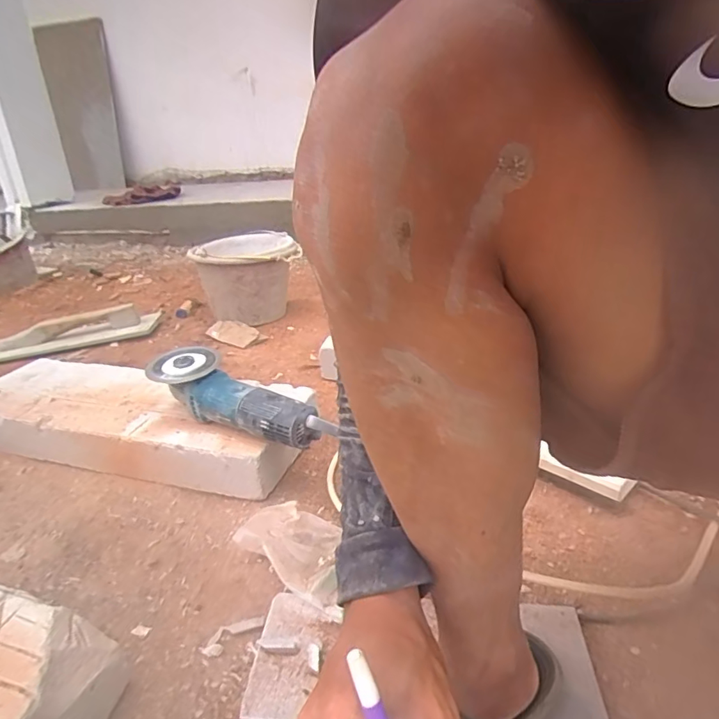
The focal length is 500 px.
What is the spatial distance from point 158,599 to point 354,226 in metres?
0.56

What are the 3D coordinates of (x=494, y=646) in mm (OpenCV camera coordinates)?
(93, 197, 345)

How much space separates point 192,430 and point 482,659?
1.664ft

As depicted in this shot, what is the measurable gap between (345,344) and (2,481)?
806mm

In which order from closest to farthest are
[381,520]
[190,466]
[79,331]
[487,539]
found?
[487,539], [381,520], [190,466], [79,331]

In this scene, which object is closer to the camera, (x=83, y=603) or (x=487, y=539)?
(x=487, y=539)

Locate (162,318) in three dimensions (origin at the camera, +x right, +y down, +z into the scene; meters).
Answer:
(-0.569, -0.117, 1.454)

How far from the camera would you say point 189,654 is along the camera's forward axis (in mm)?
502

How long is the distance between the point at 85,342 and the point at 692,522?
1.39 metres

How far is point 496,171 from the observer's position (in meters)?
0.17

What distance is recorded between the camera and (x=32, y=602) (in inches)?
17.35

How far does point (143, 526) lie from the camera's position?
678mm

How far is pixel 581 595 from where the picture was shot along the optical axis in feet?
1.74

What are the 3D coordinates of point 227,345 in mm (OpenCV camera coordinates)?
(-329, -34, 1252)

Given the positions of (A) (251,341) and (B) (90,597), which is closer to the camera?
(B) (90,597)

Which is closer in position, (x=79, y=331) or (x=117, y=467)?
(x=117, y=467)

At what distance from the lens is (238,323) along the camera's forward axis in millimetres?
1327

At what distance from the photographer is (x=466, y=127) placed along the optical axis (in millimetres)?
162

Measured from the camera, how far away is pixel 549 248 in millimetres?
195

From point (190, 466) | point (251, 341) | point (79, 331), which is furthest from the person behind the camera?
point (79, 331)

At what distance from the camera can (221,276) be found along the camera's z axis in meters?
1.31

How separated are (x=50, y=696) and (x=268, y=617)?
197mm

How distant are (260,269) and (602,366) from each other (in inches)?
45.66
